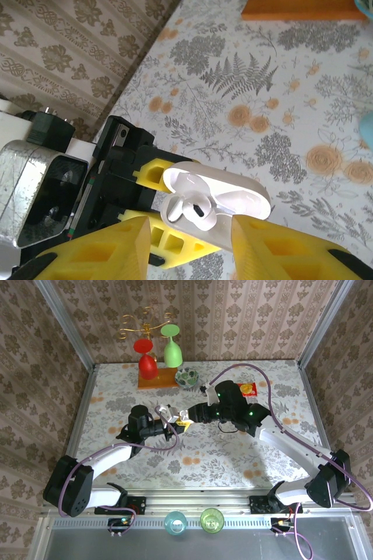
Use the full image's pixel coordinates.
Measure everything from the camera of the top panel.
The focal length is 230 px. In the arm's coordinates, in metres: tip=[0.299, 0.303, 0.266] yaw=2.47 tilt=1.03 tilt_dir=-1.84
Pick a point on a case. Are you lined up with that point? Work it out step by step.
Case: pixel (239, 195)
Going straight down, the gripper lands at: (229, 233)
Error right in the image ≈ 0.012 m
Error up in the image ≈ 0.017 m
Image right, in the arm's axes = (cos(yaw), sin(yaw)) = (cos(2.47), sin(2.47)) = (-0.783, 0.622)
Image up, in the arm's axes = (-sin(yaw), cos(yaw)) = (-0.622, -0.783)
Move = error right × image right + error up × image up = 0.012 × (-0.783, 0.622) + 0.017 × (-0.622, -0.783) = (-0.020, -0.006) m
Goal = tip + move = (0.299, 0.303) + (-0.020, -0.006) = (0.279, 0.297) m
Distance to move = √((-0.020)² + (-0.006)²) = 0.021 m
Lined up (within 0.02 m)? 0.021 ≥ 0.02, so no
